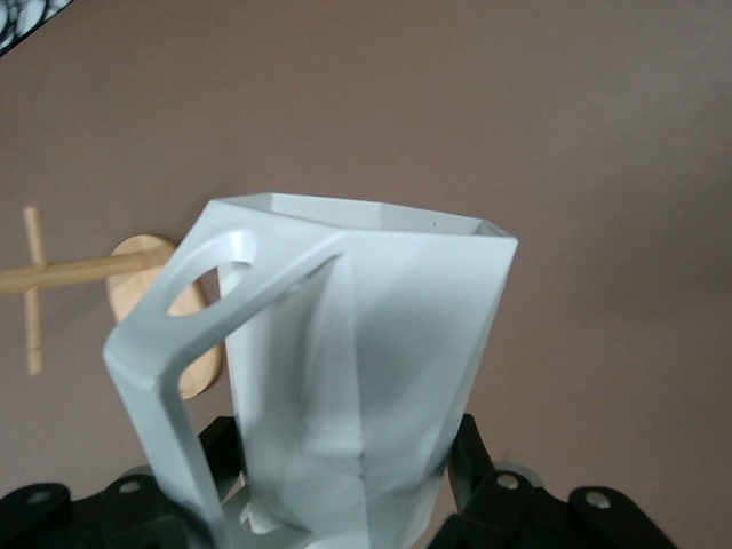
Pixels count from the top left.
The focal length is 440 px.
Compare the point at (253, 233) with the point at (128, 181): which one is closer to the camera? The point at (253, 233).
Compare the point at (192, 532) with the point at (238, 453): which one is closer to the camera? The point at (192, 532).
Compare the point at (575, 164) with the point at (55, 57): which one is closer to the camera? The point at (575, 164).
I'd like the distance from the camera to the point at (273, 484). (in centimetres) About 12.6 centimeters.
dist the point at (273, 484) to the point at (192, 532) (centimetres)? About 3.5 centimeters.
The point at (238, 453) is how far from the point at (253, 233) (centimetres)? About 9.4 centimeters.
